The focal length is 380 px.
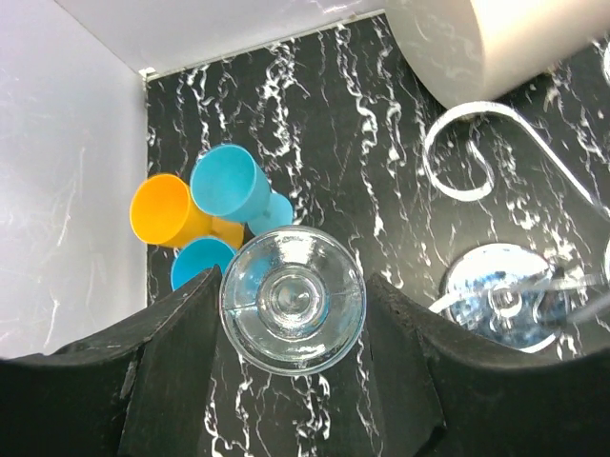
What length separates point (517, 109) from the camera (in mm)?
515

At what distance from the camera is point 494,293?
45.5 cm

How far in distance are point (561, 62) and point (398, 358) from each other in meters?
0.604

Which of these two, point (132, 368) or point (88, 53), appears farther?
point (88, 53)

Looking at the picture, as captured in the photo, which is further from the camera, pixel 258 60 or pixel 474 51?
pixel 258 60

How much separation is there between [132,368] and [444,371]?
0.056 meters

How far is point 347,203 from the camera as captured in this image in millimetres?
552

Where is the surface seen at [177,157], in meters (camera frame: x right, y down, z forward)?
(-0.211, -0.129, 0.652)

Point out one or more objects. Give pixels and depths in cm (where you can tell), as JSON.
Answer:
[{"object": "orange cup", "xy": [164, 210], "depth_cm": 46.7}, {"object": "clear wine glass", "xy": [292, 302]}]

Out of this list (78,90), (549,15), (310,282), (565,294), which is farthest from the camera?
(78,90)

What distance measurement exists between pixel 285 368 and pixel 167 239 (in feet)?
1.097

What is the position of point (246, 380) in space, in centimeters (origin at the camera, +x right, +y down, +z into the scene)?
(-7.4, 21.4, 53.4)

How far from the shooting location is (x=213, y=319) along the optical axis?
12.4 centimetres

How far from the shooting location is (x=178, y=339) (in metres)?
0.090

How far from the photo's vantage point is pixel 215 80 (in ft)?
2.194

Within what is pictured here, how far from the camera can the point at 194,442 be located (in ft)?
0.344

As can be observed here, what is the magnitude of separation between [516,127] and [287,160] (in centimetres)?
33.0

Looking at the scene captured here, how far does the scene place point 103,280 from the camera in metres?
0.567
